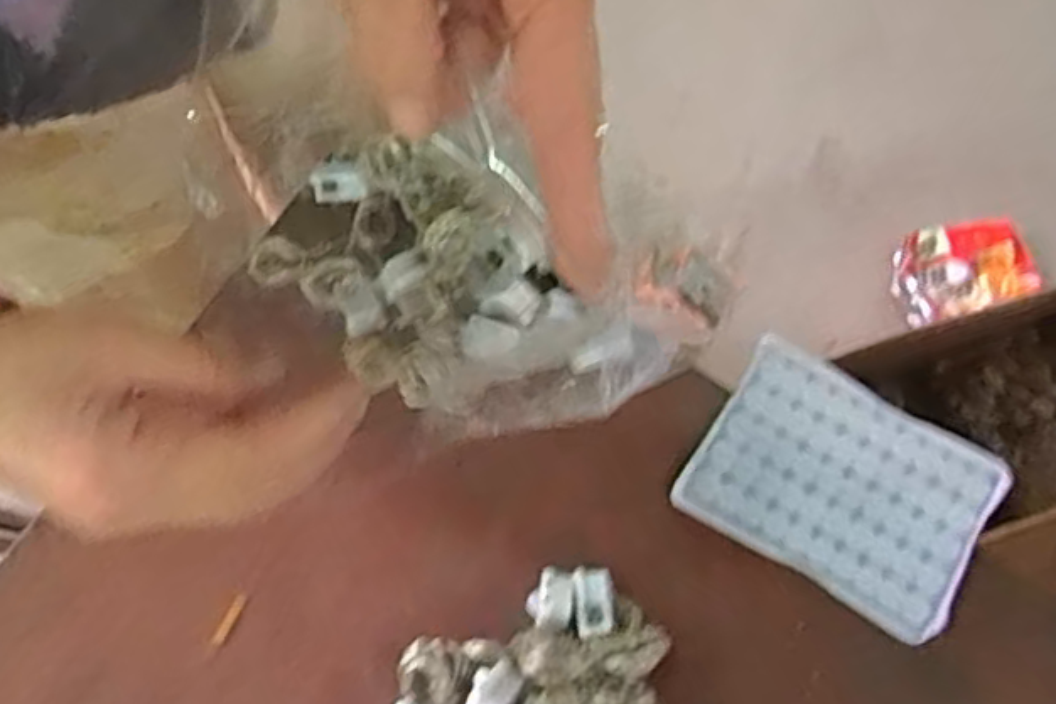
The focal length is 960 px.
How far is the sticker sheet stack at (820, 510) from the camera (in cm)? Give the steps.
Edges: (716, 415), (968, 566)
True size ≈ 13.5 cm
Size in pixels = sqrt((968 - 716)^2 + (566 - 415)^2) = 294 px
Distance from the camera = focal length * true size / size in pixels = 960 * 13.5 / 294 = 44.1 cm
